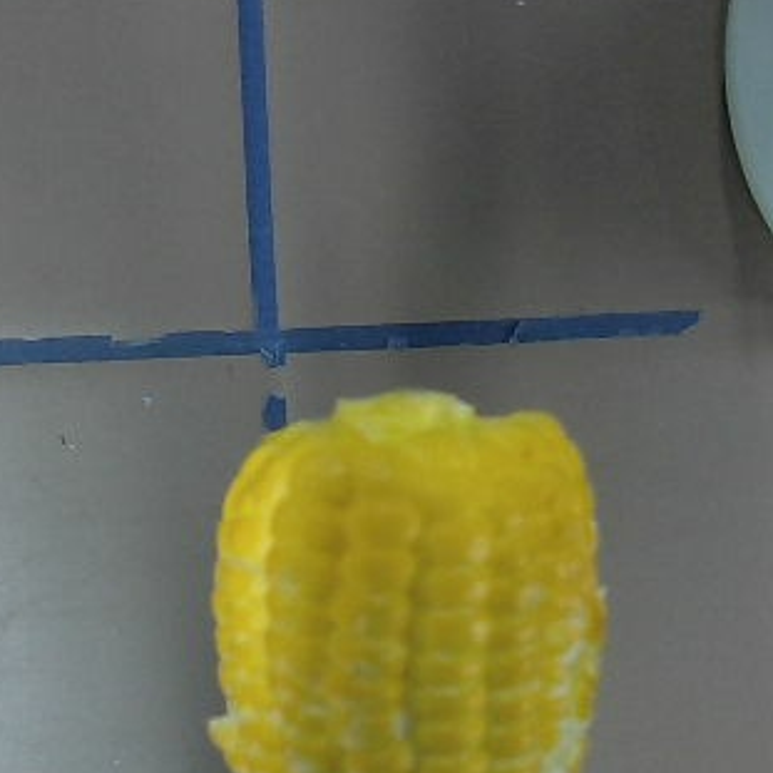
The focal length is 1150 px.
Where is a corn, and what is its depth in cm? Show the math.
Location: (408, 602)
Endpoints: (214, 741), (584, 747)
Apparent size = sqrt((584 - 214)^2 + (747 - 741)^2) = 370 px
True size ≈ 4.8 cm
Depth = focal length * true size / apparent size = 1150 * 4.8 / 370 = 14.9 cm
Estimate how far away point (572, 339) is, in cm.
48.3
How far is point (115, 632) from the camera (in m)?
0.469
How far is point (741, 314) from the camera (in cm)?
49.3
